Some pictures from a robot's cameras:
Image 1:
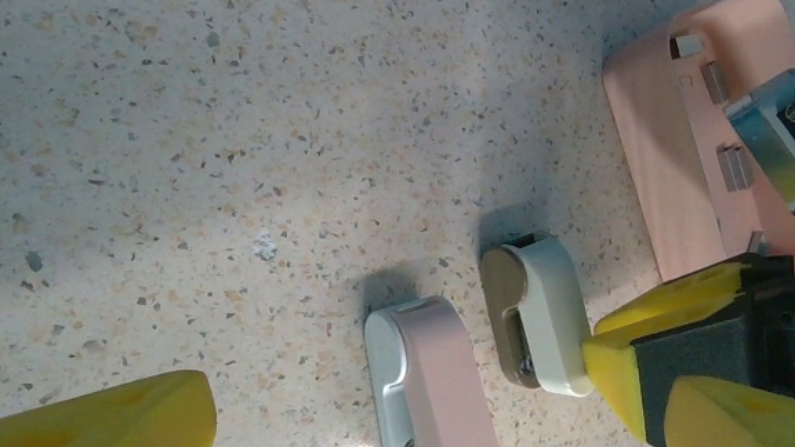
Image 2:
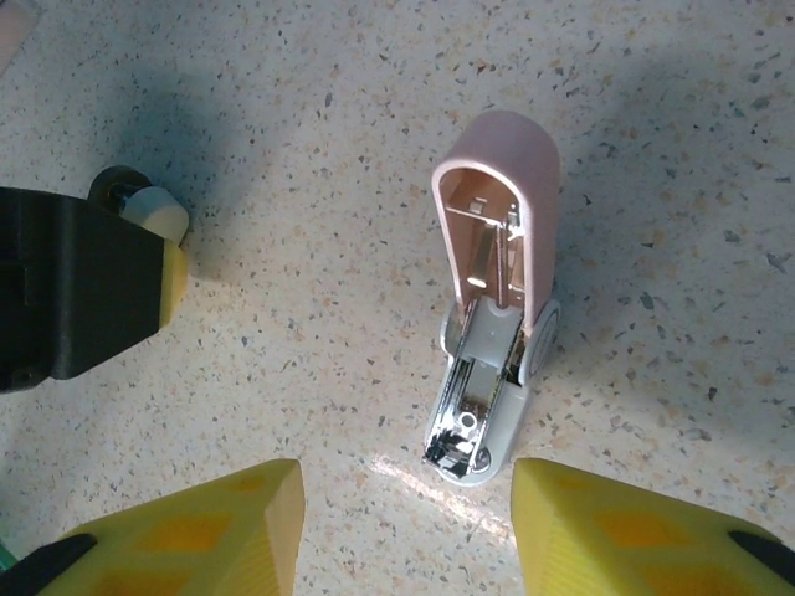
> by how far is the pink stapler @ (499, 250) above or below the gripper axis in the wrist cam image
Offset is 31 millimeters up.
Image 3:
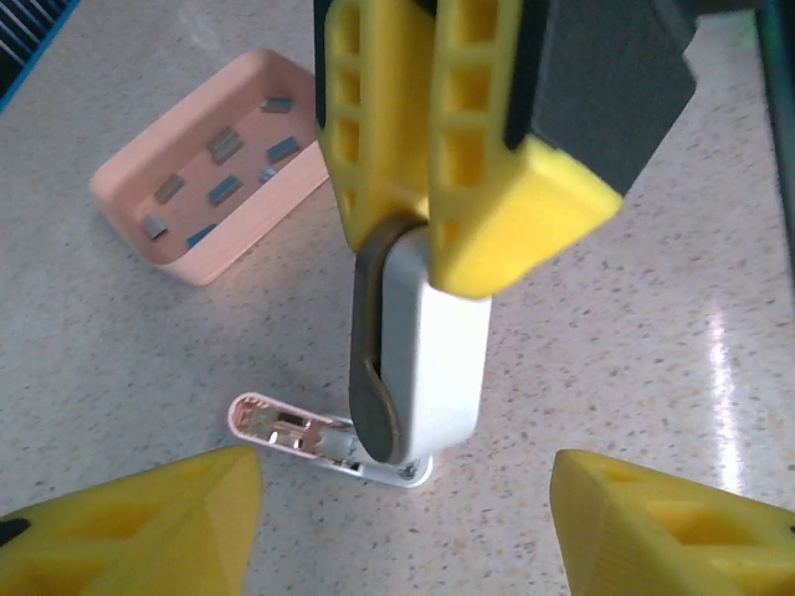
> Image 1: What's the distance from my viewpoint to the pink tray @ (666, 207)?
Close to 275 millimeters.
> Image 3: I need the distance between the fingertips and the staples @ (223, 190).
About 341 millimeters.
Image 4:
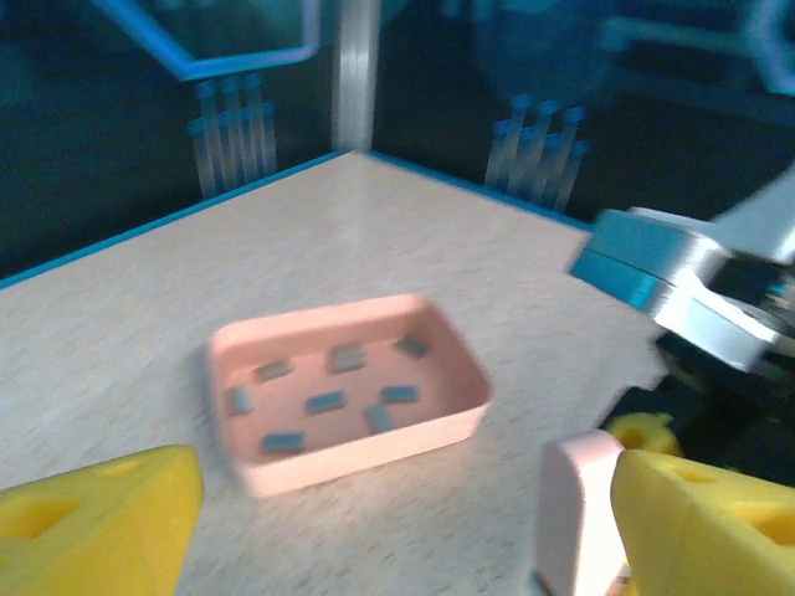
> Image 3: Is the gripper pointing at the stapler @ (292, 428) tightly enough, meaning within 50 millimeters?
no
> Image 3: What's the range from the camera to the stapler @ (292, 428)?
Roughly 254 millimeters from the viewpoint.
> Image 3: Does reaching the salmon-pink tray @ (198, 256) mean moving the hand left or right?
That's left.
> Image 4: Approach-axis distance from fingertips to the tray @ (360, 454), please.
Something like 155 millimeters.
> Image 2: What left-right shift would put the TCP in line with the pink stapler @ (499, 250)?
It comes to 23 millimeters to the right.
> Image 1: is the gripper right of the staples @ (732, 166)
no
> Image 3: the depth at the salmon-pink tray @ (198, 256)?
321 millimeters.
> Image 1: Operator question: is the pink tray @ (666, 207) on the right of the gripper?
yes
